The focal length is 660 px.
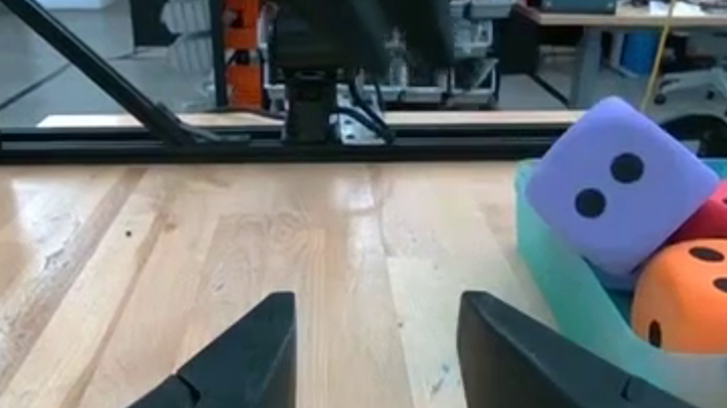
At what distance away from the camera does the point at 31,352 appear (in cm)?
39.9

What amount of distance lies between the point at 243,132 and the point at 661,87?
360.5cm

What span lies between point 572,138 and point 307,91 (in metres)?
0.364

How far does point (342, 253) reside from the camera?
1.729ft

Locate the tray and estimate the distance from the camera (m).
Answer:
(574, 316), 0.407 m

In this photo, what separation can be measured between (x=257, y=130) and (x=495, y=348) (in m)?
0.685

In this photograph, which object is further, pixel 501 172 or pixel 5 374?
pixel 501 172

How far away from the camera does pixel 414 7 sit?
271 millimetres

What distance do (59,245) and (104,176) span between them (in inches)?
5.92

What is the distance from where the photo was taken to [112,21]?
15.621 feet

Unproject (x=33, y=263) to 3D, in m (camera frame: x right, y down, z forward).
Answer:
(-0.260, 0.047, 0.500)

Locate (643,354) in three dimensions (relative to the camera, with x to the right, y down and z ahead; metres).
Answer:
(0.128, 0.070, 0.314)

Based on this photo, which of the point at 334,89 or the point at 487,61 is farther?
the point at 487,61

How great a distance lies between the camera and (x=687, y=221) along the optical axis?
0.404 metres

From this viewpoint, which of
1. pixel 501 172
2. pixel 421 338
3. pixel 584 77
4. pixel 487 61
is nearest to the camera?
pixel 421 338

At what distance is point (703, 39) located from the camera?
393.3 centimetres

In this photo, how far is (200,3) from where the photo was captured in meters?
2.623

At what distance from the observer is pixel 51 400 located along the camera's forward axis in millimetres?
359
